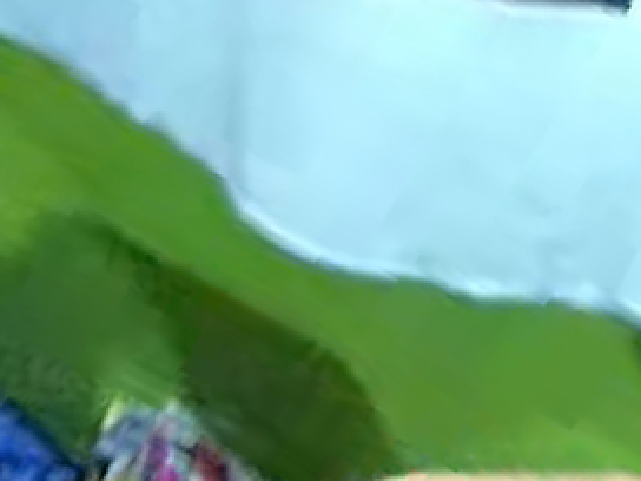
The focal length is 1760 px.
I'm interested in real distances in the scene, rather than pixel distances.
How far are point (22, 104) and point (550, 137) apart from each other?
719mm

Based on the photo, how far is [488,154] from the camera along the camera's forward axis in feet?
3.627

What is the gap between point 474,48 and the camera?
1070 millimetres

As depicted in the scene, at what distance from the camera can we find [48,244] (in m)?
1.700

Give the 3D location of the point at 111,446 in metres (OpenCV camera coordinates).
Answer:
(-0.183, 0.182, 1.544)

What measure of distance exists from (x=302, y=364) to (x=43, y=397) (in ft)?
0.967

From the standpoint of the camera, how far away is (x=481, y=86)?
108.3cm

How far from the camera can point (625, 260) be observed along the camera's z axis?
1102 millimetres

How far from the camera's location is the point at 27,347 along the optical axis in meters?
1.723

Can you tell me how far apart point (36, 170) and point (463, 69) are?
2.284ft

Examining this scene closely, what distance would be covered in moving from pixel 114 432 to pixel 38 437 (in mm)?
168

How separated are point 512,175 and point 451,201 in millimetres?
46

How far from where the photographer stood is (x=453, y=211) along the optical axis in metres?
1.134

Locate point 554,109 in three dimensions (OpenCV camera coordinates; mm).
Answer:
(137, -77, 1068)

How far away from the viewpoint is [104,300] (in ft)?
5.589

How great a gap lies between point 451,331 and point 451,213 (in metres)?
0.416

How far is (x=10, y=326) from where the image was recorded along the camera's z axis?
1721 mm

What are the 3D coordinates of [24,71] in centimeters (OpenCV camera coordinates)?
(-27.9, -16.0, 165.7)
